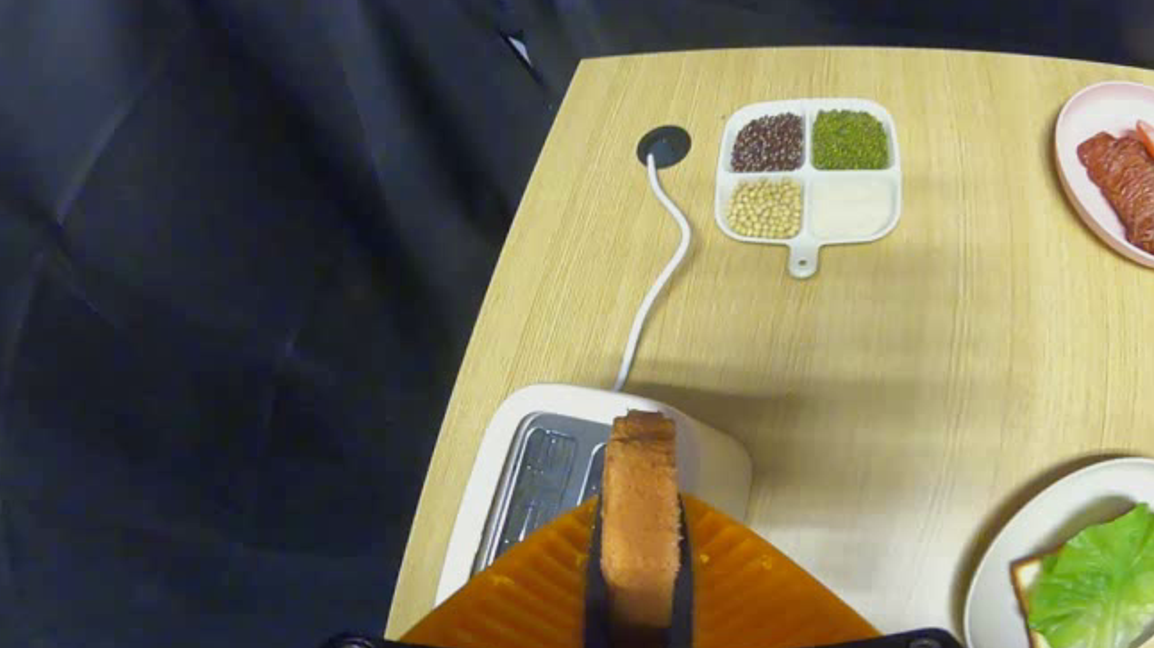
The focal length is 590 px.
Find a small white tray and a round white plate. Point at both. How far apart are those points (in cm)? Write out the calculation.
Small white tray: pixel (822, 182), depth ≈ 46.1 cm
Round white plate: pixel (1108, 106), depth ≈ 39.5 cm
Gap in the image plane ≈ 29.6 cm
Depth gap = 46.1 − 39.5 = 6.6 cm
Distance = √(gap in the image plane² + depth gap²) = √(29.6² + 6.6²) = 30.3 cm
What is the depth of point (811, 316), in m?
0.43
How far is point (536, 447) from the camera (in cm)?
28.5
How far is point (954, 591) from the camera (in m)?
0.29
